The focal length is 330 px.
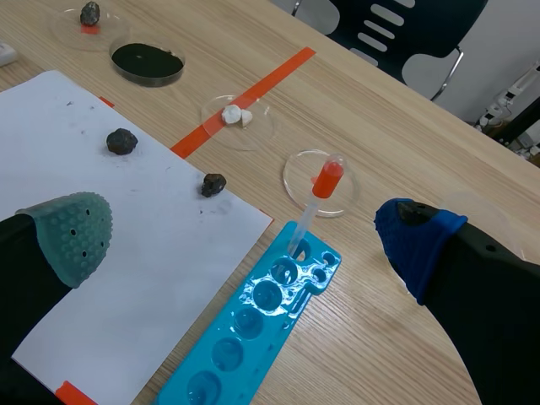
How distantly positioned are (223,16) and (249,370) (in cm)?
51.5

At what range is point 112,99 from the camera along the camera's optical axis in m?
0.37

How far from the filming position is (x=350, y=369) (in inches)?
10.98

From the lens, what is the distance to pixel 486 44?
55.30 inches

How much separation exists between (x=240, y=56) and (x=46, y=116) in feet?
0.86

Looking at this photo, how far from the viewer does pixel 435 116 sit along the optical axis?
0.53m

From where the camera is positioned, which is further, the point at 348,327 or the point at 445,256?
the point at 348,327

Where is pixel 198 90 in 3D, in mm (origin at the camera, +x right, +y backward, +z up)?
(-96, -411, 137)

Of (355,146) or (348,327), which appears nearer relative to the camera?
(348,327)

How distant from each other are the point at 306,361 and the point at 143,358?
128 millimetres

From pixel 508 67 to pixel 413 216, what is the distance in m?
1.79

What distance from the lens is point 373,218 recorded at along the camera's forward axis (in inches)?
14.83

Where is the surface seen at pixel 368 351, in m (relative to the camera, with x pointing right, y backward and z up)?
(0.083, -0.292, -0.134)

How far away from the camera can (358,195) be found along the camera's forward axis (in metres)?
0.39

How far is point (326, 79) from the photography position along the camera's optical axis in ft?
1.65

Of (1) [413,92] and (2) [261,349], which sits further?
(1) [413,92]

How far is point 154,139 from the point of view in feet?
1.15

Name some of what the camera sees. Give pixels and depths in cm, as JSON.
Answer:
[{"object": "rack", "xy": [221, 359], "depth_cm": 19.7}]
